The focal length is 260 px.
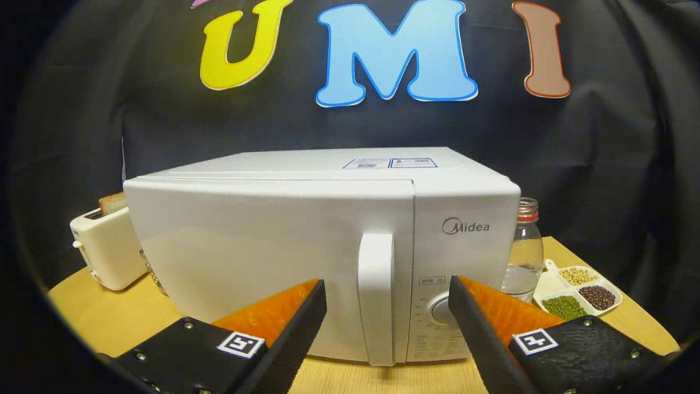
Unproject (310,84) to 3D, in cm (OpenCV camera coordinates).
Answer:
(-9.8, -28.7, 53.1)

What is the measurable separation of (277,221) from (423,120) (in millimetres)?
428

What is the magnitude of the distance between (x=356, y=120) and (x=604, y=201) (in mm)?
623

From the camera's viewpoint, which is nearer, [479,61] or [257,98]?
[479,61]

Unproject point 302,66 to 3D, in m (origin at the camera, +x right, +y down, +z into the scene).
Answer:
(-0.122, -0.341, 0.523)

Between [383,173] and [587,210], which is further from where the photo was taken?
[587,210]

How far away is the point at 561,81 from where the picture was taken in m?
0.37

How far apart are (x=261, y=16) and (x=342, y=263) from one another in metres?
0.74

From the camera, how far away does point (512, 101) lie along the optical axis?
1.390 ft

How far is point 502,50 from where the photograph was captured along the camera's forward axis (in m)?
0.39

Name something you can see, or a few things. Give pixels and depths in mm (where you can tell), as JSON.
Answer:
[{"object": "door handle", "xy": [375, 296], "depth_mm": 145}, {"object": "microwave", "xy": [319, 257], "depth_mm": 166}, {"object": "glass jar", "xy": [525, 250]}, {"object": "toaster", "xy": [106, 245]}]

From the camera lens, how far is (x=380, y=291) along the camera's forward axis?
0.14 m

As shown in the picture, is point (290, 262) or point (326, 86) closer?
point (290, 262)

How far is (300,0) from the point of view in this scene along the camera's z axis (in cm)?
47.6

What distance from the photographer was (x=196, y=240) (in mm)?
186

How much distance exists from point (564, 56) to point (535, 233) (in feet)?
1.78

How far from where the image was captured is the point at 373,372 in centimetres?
22.3

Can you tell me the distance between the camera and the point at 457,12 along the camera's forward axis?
39.2 cm
